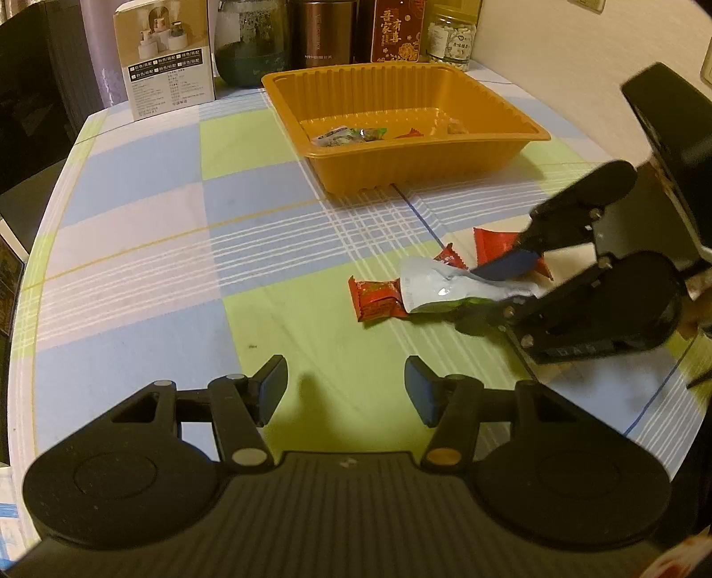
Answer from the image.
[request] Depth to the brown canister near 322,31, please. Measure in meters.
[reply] ~0.419 m
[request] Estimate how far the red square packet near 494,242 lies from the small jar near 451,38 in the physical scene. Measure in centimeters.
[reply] ~51.8 cm
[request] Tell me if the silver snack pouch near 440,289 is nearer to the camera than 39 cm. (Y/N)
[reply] Y
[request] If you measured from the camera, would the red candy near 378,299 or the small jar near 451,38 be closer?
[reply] The red candy
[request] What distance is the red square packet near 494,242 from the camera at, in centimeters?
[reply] ~25.1 cm
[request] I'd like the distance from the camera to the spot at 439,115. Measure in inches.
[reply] ~16.3 in
